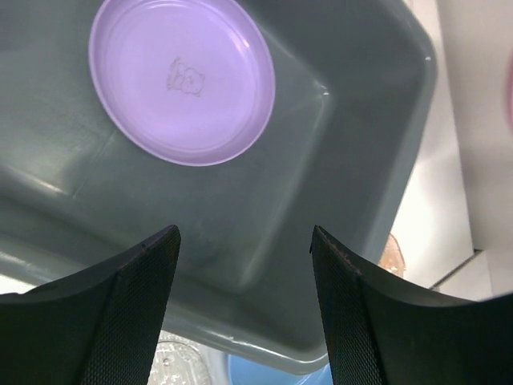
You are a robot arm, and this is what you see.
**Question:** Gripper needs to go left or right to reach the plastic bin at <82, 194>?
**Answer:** left

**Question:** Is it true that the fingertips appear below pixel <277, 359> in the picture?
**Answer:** No.

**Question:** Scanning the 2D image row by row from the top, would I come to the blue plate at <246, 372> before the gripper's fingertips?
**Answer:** No.

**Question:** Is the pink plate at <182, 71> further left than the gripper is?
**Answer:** Yes.

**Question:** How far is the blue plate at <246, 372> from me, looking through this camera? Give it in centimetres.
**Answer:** 39.5

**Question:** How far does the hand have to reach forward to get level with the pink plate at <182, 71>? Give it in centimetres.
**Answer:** 22.1

